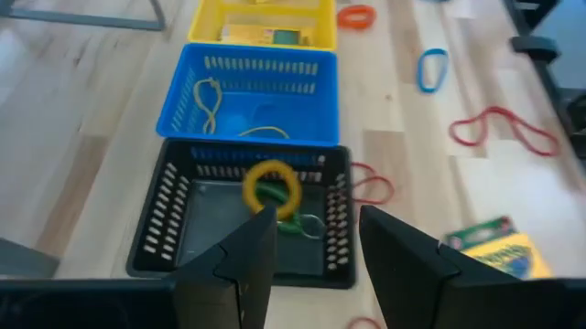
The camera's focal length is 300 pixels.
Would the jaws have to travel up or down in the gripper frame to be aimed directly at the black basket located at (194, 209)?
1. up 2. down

2

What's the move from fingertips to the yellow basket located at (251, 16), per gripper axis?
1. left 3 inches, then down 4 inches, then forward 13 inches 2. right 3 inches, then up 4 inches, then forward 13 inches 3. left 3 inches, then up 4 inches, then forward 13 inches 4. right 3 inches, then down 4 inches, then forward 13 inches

3

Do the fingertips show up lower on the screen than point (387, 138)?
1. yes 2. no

1

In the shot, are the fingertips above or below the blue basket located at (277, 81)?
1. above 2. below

2

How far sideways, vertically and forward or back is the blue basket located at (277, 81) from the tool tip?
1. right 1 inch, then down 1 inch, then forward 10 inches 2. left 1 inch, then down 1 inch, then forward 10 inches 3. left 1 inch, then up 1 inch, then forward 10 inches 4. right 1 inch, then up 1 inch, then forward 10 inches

3

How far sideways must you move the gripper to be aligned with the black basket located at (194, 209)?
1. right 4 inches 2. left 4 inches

2

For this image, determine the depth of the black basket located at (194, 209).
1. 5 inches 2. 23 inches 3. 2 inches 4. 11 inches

4

